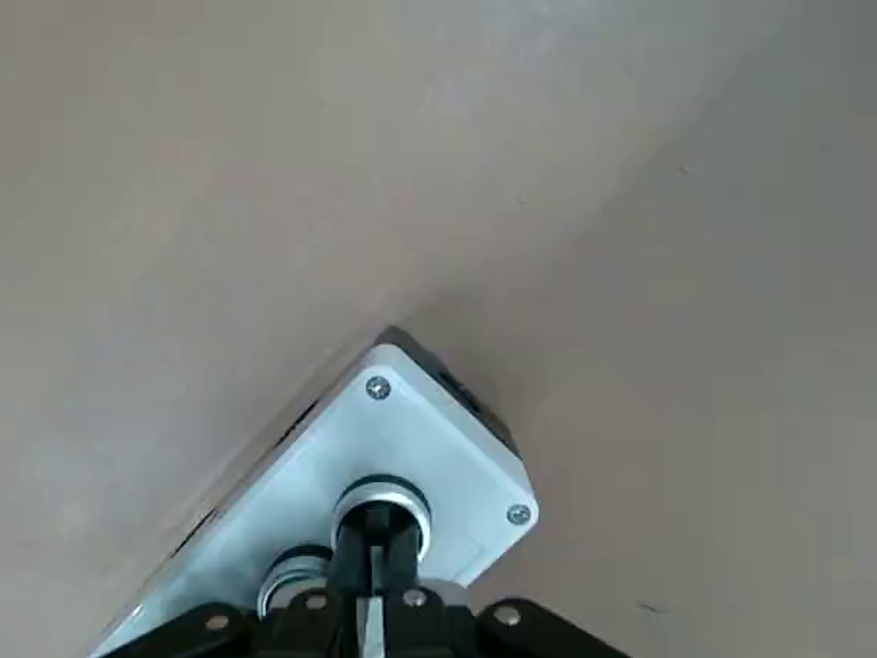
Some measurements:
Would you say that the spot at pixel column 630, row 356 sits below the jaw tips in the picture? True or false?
False.
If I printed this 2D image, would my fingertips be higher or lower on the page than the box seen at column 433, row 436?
In the 2D image, the fingertips appear lower than the box seen at column 433, row 436.
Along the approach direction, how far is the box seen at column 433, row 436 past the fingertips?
The box seen at column 433, row 436 is 1 cm ahead.
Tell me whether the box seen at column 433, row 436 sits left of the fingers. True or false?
False.
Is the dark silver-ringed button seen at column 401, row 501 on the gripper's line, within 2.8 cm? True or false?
True.
